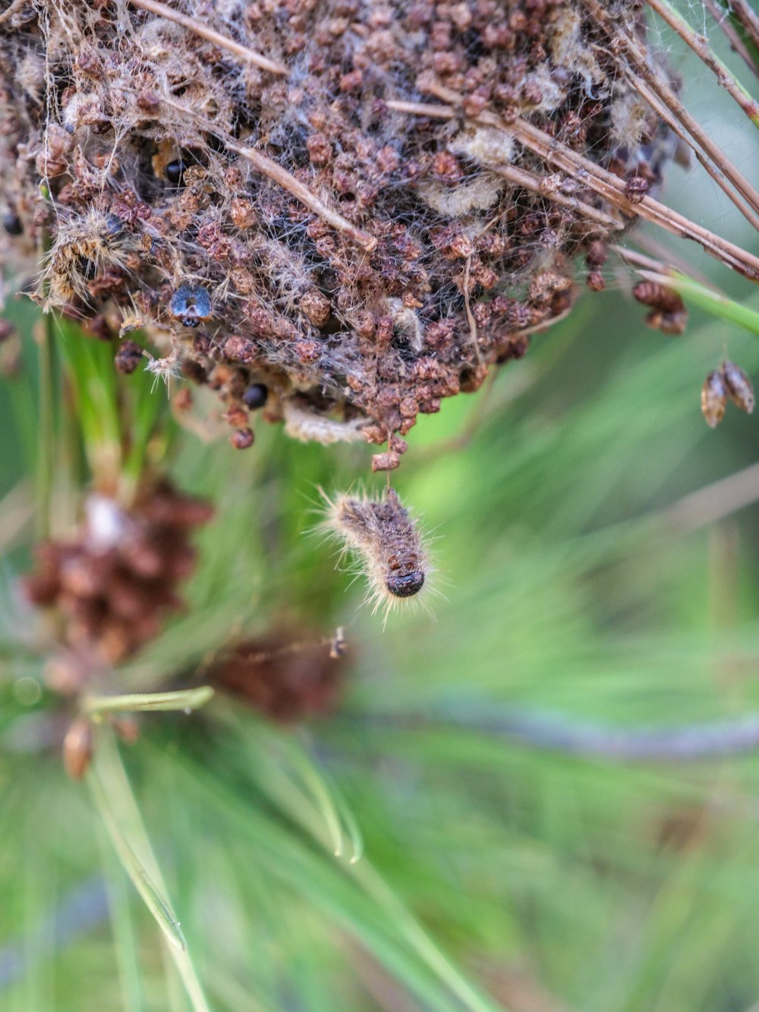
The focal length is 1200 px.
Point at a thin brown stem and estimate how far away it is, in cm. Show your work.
Location: (285, 181)
Edge pixels: (163, 98), (376, 246)
Span in the image = sqrt((376 - 163)**2 + (246 - 98)**2) = 259 px
True span ~ 2.7 cm
Depth = focal length * true span / span in the image = 1200 * 2.7 / 259 = 12.5 cm
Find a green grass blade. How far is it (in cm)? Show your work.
Location: (151, 701)
Edge pixels: (84, 707), (212, 695)
Span in the image = sqrt((212 - 84)**2 + (707 - 695)**2) = 129 px
True span ~ 1.4 cm
Depth = focal length * true span / span in the image = 1200 * 1.4 / 129 = 13.0 cm
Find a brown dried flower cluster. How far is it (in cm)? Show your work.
Location: (114, 579)
Edge pixels: (51, 678), (177, 494)
Span in the image = sqrt((177 - 51)**2 + (678 - 494)**2) = 223 px
True span ~ 3.2 cm
Depth = focal length * true span / span in the image = 1200 * 3.2 / 223 = 17.2 cm
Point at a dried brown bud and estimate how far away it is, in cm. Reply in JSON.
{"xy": [78, 748], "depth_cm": 16.0}
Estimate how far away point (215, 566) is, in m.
0.182
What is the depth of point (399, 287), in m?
0.127
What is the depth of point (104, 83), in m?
0.126
